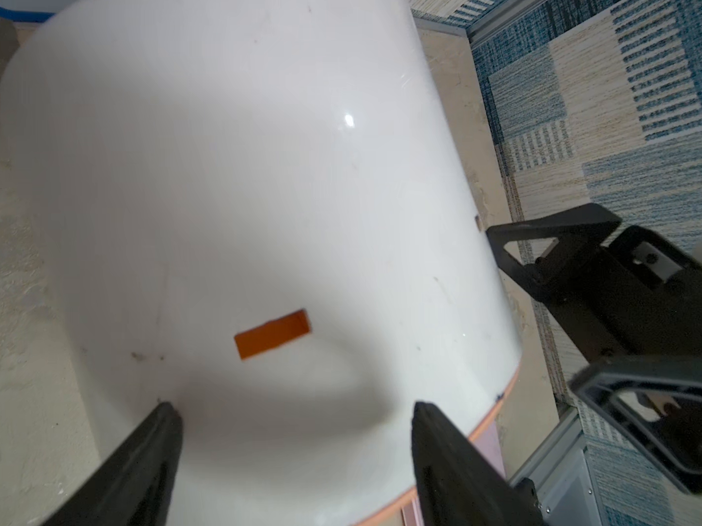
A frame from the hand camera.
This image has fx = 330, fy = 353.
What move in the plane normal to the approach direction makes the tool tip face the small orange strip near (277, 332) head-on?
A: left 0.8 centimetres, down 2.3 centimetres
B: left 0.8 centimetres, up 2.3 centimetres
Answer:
B
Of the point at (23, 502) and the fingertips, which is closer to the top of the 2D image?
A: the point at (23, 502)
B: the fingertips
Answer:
B
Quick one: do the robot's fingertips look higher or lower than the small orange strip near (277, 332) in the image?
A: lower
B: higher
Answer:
A
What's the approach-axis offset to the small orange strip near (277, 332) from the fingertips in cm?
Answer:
0.9 centimetres
